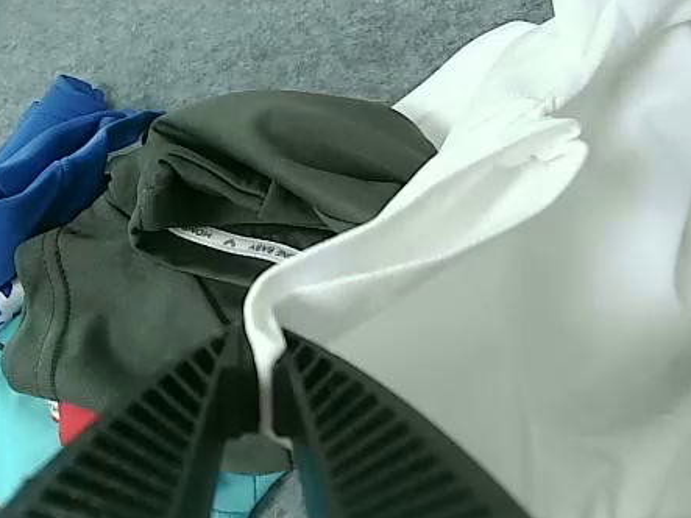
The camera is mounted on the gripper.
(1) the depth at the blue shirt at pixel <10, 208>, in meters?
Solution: It's roughly 0.270 meters from the lens.
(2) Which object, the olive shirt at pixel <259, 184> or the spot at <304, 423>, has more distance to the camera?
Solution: It's the olive shirt at pixel <259, 184>.
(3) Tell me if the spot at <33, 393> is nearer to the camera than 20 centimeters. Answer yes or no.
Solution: no
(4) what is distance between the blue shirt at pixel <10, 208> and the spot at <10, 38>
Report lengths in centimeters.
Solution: 32.0 centimeters
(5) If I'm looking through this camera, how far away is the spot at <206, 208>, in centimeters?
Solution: About 27.7 centimeters.
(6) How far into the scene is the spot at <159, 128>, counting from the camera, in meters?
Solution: The spot at <159, 128> sits about 0.289 meters away.
